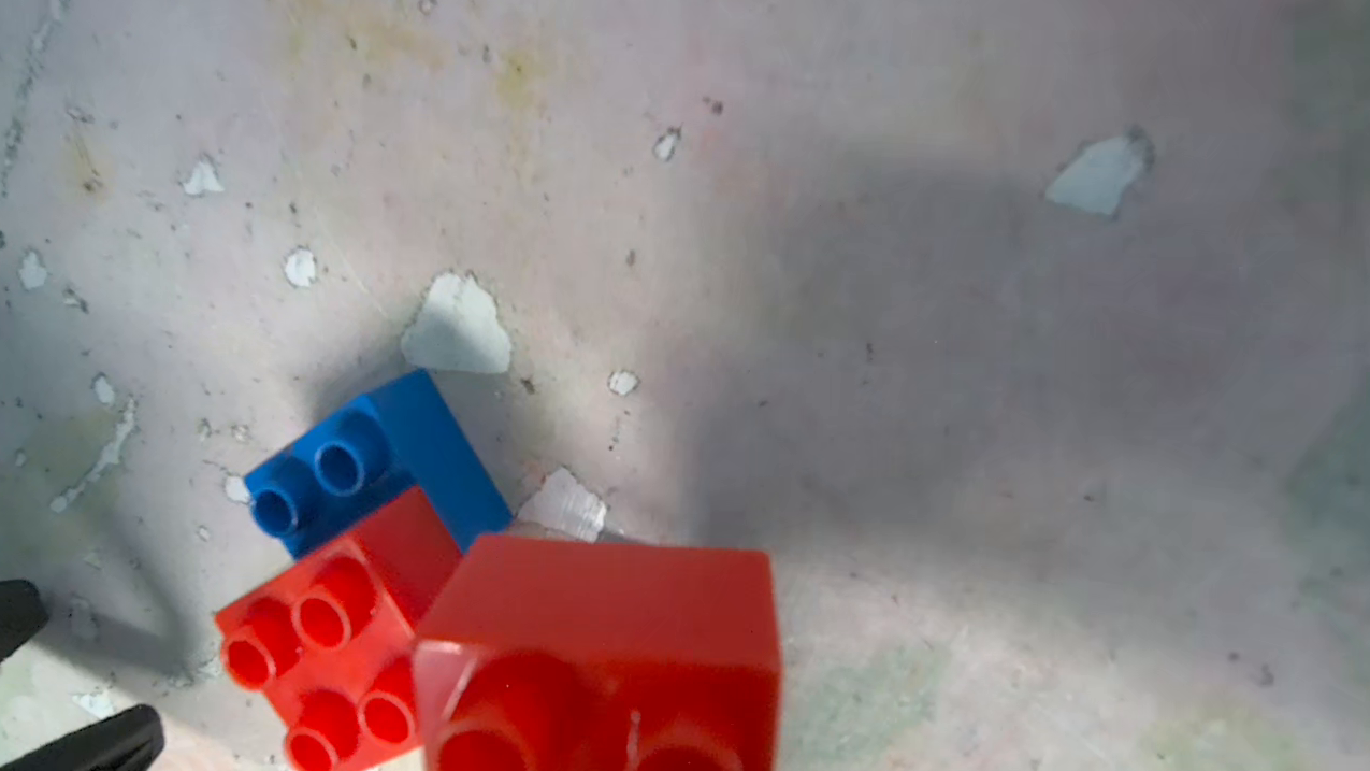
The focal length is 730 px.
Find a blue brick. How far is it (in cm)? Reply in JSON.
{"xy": [388, 445], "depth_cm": 11.9}
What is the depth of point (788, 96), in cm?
10.7
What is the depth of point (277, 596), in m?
0.112
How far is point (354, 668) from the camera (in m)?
0.110
